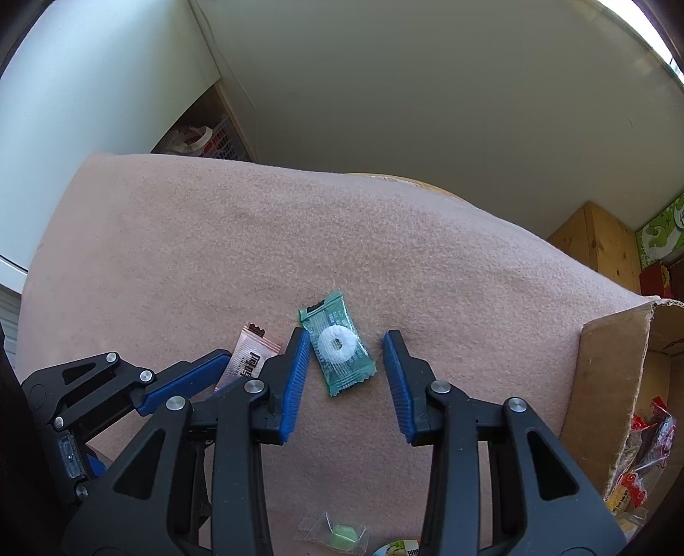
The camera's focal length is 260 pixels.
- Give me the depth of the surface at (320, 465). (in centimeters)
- 10.4cm
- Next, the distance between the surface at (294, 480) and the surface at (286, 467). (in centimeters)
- 0.9cm
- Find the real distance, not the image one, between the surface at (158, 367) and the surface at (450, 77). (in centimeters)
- 55.2cm
